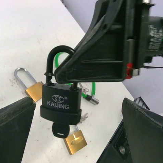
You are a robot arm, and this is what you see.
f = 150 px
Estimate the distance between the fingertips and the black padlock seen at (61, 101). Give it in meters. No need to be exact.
0.04

